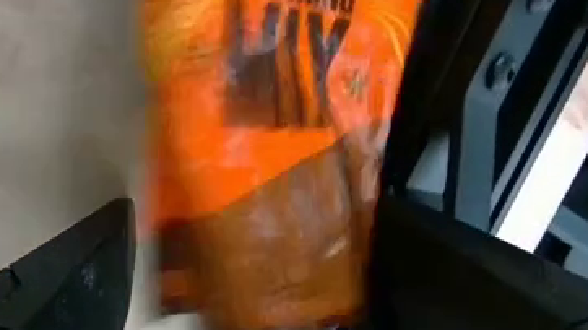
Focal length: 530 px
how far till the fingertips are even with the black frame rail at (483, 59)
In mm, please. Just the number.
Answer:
23
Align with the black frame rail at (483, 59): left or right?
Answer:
right
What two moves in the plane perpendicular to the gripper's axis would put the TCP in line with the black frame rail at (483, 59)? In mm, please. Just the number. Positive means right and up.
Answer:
[50, 30]
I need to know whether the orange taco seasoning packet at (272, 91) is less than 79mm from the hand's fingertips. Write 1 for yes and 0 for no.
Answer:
1
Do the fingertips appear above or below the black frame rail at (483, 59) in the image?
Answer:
below
